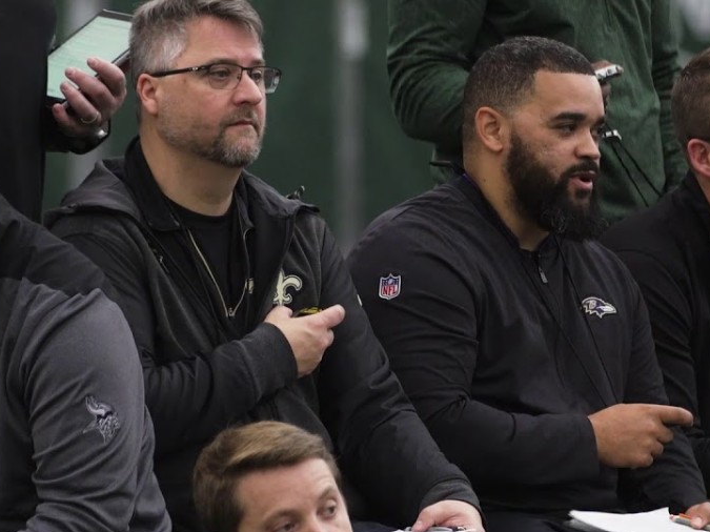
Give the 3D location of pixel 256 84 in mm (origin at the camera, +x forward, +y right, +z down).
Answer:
(8588, -213, -392)

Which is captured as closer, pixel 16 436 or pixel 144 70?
pixel 16 436

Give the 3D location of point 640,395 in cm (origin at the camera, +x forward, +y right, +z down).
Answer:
(955, 69, 31)

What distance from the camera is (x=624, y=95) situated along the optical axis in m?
10.8

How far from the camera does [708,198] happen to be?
1026 centimetres

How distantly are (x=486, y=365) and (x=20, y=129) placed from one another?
4.33 ft

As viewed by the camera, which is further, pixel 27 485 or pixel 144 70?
pixel 144 70

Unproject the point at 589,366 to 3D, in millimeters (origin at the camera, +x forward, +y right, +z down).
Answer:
(9308, 550, 236)

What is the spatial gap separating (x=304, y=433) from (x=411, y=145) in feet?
49.4

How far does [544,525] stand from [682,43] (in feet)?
49.8

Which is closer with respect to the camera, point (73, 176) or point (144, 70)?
point (144, 70)

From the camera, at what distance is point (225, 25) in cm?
861

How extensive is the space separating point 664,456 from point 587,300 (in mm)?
431

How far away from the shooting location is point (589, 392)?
9.30 metres

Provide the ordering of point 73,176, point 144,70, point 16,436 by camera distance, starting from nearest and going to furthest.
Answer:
point 16,436, point 144,70, point 73,176

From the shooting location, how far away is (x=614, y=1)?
10.7m

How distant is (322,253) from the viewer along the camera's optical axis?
28.9ft

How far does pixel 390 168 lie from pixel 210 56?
44.8 feet

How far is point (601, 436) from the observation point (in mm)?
8980

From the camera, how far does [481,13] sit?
34.1ft

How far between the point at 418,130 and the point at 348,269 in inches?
49.8

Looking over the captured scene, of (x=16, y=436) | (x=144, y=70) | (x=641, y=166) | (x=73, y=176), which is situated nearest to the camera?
(x=16, y=436)

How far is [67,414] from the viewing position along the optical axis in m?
7.11
